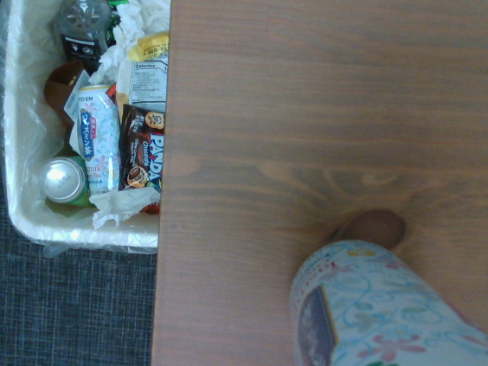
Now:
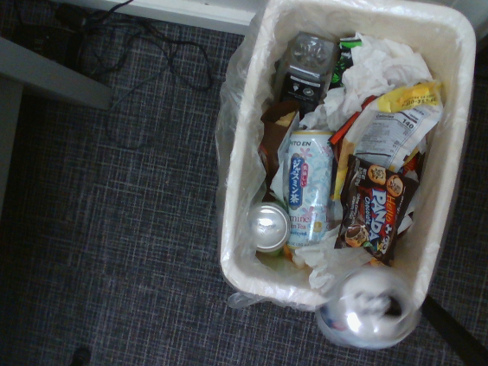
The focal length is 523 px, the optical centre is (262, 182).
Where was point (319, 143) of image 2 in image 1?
[101, 97]
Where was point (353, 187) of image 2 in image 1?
[131, 134]
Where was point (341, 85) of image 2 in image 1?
[115, 41]
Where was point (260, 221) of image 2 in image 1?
[53, 174]
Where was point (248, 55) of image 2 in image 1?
[6, 23]
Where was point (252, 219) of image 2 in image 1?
[44, 173]
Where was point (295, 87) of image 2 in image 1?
[74, 48]
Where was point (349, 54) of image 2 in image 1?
[116, 11]
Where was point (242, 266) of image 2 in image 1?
[31, 217]
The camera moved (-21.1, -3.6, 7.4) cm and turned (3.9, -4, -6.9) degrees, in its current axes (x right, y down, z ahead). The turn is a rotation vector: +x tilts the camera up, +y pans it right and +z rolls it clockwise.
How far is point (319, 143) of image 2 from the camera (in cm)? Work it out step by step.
In image 1: (101, 97)
Lens distortion: small
Without the rotation = (101, 97) rotated by (-3.9, 4, 6.9) degrees = (150, 118)
Shift in x = 150 - 319 = -169 px
Pixels from centre = 150 - 262 = -112 px
Depth = (focal length × move right - pixels from centre × move ahead) / shift = (523 × (-21.1) - (-112) × 7.4) / (-169) = (-11035.3 - (-828.8)) / (-169) = -10206.5 / (-169) = 60.4 cm
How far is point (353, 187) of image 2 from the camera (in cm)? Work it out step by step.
In image 1: (131, 134)
Lens distortion: small
Without the rotation = (131, 134) rotated by (-3.9, 4, 6.9) degrees = (174, 157)
Shift in x = 174 - 353 = -179 px
Pixels from centre = 174 - 262 = -88 px
Depth = (focal length × move right - pixels from centre × move ahead) / shift = (523 × (-21.1) - (-88) × 7.4) / (-179) = (-11035.3 - (-651.2)) / (-179) = -10384.1 / (-179) = 58.0 cm
